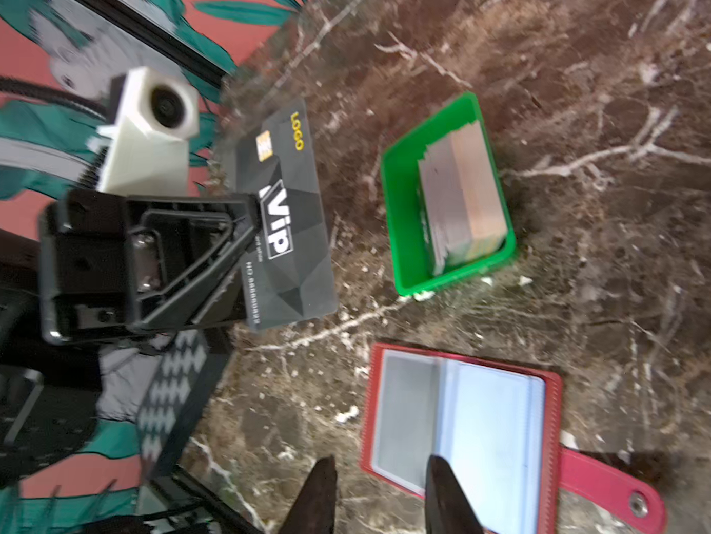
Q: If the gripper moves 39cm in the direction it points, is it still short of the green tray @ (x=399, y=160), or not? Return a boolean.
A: False
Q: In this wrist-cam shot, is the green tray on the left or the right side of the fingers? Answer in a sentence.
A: That's right.
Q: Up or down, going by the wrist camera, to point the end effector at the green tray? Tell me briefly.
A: Up, as the camera sees it.
